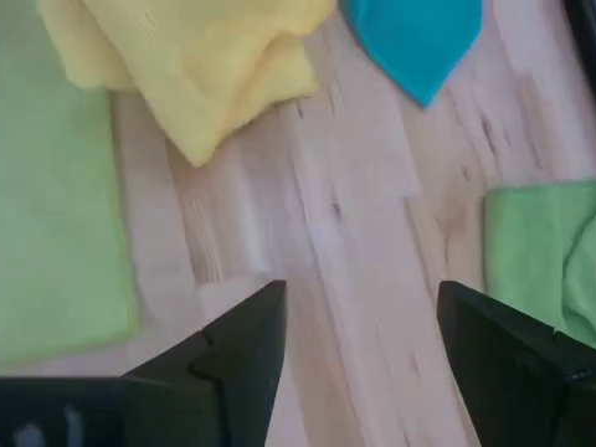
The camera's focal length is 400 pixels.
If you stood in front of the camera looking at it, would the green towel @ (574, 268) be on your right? no
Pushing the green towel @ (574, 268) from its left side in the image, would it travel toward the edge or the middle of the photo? the edge
